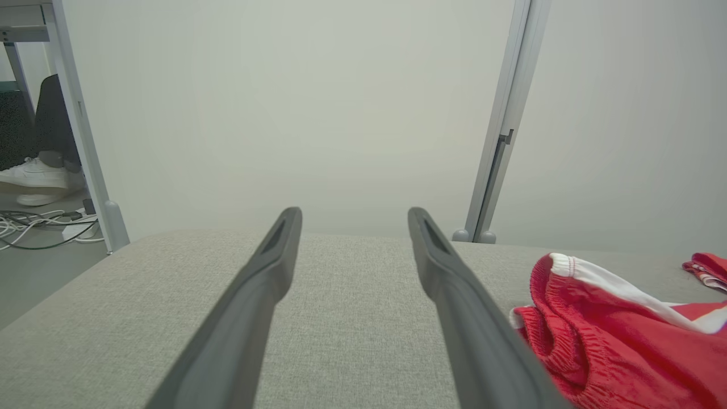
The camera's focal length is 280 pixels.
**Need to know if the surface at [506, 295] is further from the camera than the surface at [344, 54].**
nope

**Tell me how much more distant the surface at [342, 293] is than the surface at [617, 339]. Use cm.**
10

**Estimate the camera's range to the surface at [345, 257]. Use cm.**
38

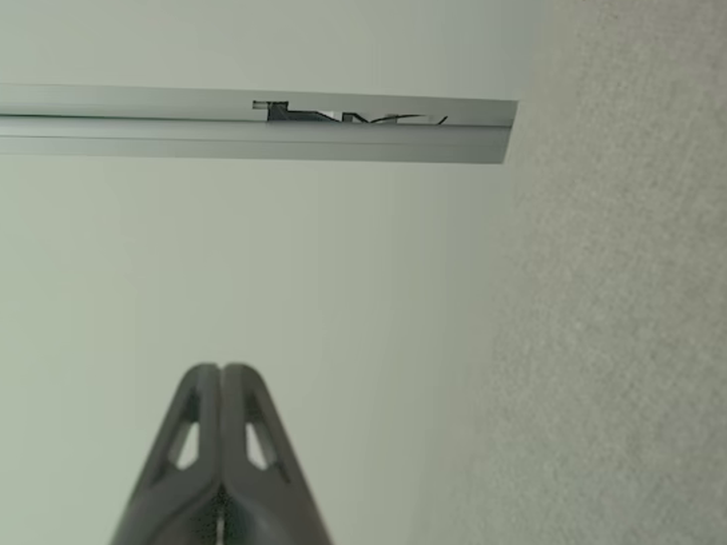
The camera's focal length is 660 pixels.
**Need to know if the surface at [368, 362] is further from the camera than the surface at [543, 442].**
yep

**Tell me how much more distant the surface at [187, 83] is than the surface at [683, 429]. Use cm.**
42

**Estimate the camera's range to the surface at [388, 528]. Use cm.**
101

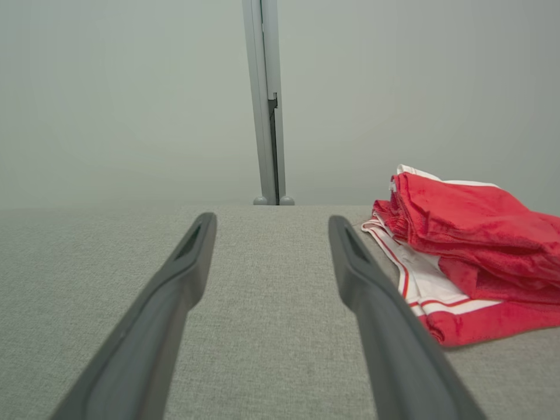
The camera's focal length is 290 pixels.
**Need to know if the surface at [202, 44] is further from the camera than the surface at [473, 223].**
yep

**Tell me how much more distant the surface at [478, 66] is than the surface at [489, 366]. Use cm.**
36

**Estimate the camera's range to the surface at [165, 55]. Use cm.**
63

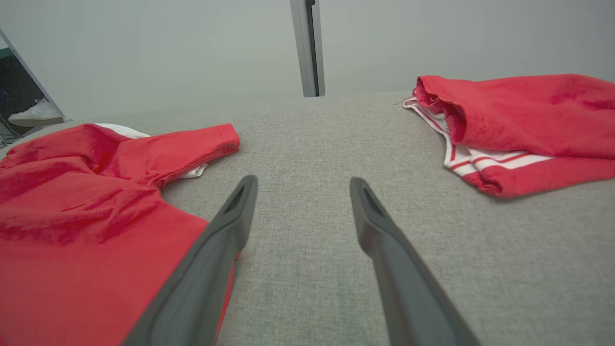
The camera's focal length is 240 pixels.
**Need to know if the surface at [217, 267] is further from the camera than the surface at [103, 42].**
nope

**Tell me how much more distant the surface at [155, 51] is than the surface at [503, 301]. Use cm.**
56

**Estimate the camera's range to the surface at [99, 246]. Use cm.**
17

